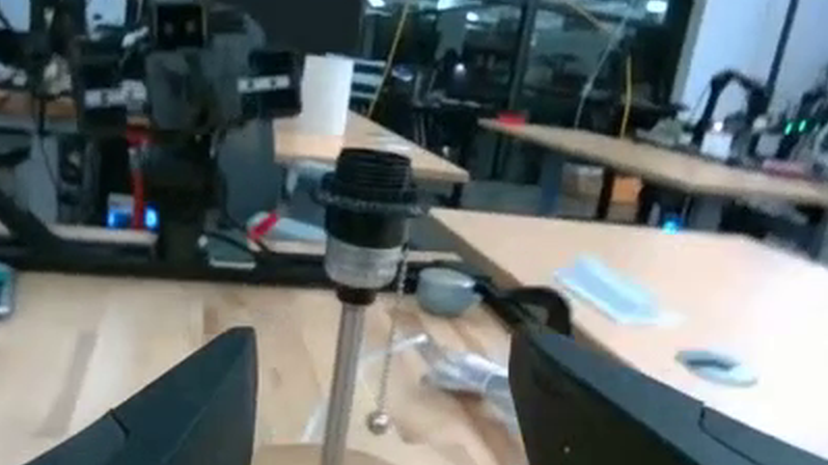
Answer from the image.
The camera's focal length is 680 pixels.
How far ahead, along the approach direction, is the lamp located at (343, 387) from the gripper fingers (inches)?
7.4
